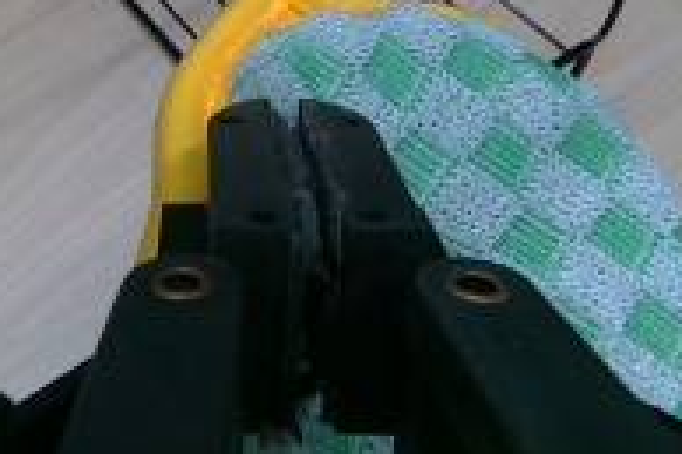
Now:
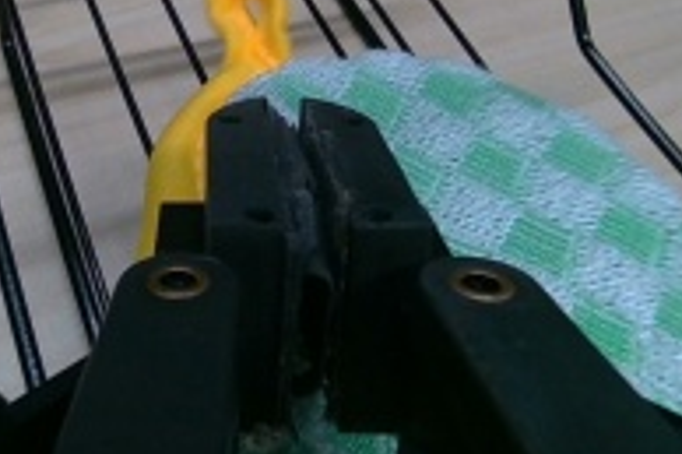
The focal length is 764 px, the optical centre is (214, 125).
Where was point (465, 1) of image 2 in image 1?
out of view
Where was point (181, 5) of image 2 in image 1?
out of view
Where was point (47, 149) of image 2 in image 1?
out of view
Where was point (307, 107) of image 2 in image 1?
on the gripper
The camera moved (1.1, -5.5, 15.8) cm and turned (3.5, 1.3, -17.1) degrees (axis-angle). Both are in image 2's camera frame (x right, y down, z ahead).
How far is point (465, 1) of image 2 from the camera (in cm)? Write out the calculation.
In image 1: out of view, so can't triangulate
Depth ≈ 25.3 cm
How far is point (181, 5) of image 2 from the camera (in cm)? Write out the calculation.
In image 1: out of view, so can't triangulate
Depth ≈ 23.2 cm
